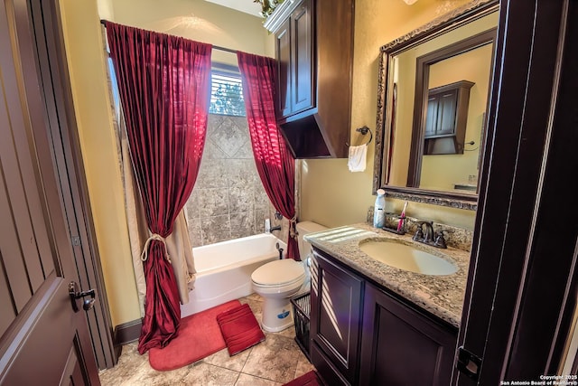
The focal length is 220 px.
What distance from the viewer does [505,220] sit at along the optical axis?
1.33 feet

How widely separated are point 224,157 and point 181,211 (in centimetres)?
98

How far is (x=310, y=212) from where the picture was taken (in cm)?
229

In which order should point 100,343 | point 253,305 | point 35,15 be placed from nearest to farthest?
point 35,15, point 100,343, point 253,305

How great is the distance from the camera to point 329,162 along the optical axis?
1.96 meters

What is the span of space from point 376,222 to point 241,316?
1.46 m

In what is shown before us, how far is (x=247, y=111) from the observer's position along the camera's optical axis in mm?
1993

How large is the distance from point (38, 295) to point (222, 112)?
7.48ft

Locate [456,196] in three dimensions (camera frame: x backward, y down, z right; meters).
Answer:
(-1.13, 0.02, 0.86)

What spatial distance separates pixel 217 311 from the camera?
210 centimetres

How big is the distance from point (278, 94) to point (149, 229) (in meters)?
1.55

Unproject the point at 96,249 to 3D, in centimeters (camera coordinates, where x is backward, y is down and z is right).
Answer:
(-142, 37, -124)

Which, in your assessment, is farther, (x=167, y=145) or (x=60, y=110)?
(x=167, y=145)

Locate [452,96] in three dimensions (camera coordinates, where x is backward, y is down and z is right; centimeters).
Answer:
(-113, -49, 84)

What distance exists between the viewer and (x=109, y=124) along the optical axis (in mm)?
1466

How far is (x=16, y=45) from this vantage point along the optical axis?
0.58 metres

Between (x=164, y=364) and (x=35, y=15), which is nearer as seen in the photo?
(x=35, y=15)

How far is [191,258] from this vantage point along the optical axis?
1930mm

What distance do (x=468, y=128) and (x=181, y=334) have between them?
7.94 feet

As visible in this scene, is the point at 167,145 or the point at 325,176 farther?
the point at 325,176

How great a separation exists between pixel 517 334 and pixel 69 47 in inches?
89.0

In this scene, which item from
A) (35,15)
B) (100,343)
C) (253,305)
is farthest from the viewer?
(253,305)

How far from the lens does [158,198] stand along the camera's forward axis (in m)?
1.66
